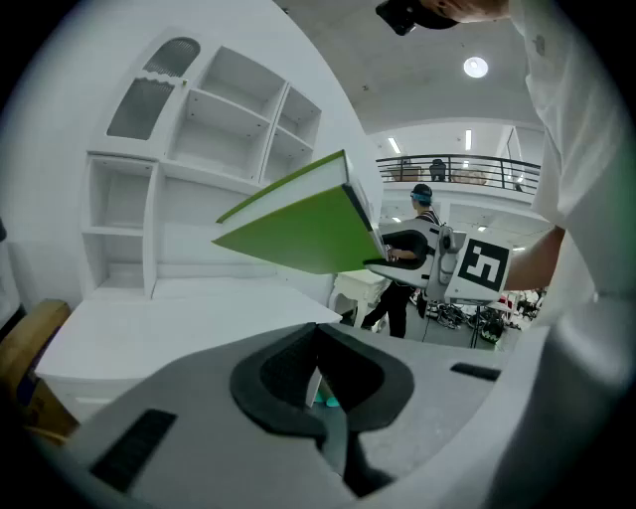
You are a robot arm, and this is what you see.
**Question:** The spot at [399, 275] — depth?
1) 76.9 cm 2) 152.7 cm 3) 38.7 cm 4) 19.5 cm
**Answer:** 4)

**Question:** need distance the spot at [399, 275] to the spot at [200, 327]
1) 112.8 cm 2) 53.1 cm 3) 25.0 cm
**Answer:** 2)

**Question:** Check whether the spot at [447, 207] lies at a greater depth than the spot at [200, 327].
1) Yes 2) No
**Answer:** 1)

